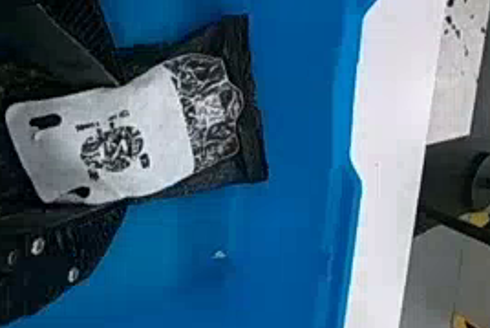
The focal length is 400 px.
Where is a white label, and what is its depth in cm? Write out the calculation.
Location: (99, 138)
Edges: (25, 164), (186, 121)
Size in pixels = √((186 − 25)² + (164 − 121)²) = 167 px
Physical size ≈ 6.7 cm
Depth = focal length × physical size / size in pixels = 400 × 6.7 / 167 = 16.0 cm
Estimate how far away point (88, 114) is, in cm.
16.0
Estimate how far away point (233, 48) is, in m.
0.20
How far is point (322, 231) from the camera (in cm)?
19.9
